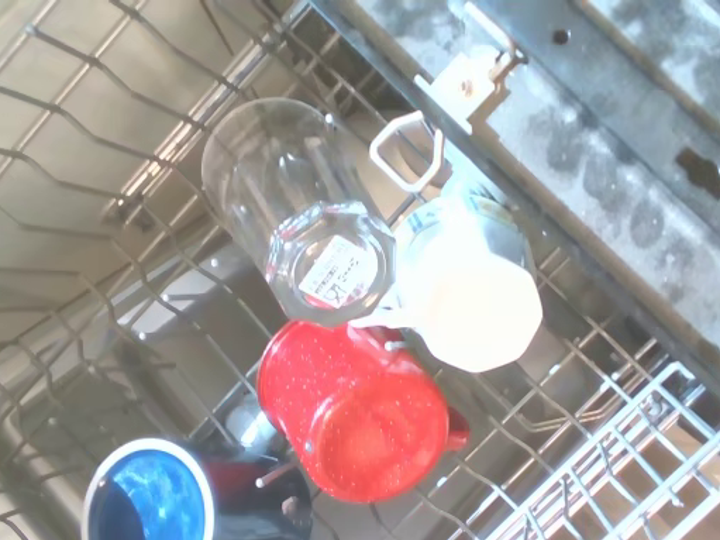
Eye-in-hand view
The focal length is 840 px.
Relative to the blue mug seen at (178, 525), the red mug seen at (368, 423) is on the right in the image.
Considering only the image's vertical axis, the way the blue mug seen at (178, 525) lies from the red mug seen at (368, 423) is down.
